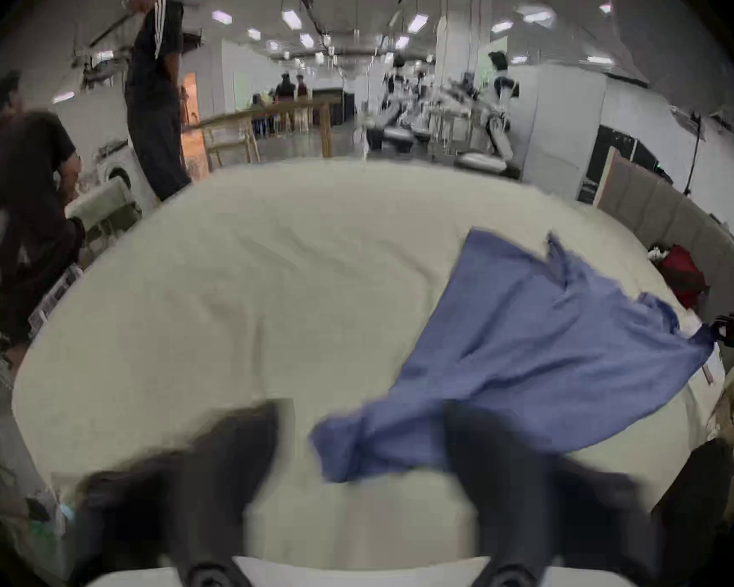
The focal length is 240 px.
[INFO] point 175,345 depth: 10 inches
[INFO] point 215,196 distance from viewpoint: 25 inches
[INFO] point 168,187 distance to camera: 33 inches
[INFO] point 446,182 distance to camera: 30 inches
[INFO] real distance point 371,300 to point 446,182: 26 inches
